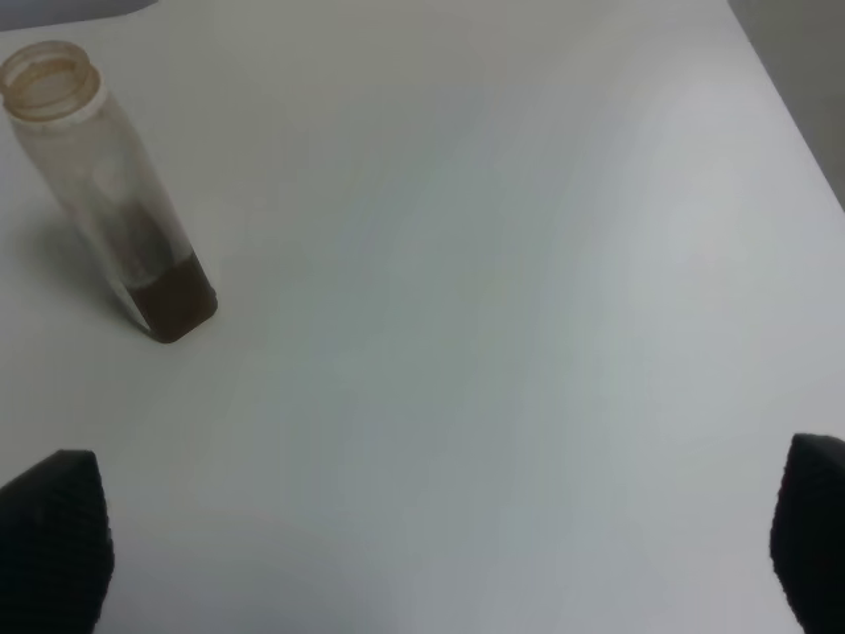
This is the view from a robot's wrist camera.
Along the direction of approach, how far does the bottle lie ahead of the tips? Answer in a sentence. The forward distance from the fingertips along the gripper's axis to the bottle is 21.4 cm.
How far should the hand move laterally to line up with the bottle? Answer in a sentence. Laterally, the bottle lies away from the gripper tips by 13.4 cm left.
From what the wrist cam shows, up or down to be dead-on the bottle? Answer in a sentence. From the wrist cam's viewpoint, getting the tool on the bottle means going up.
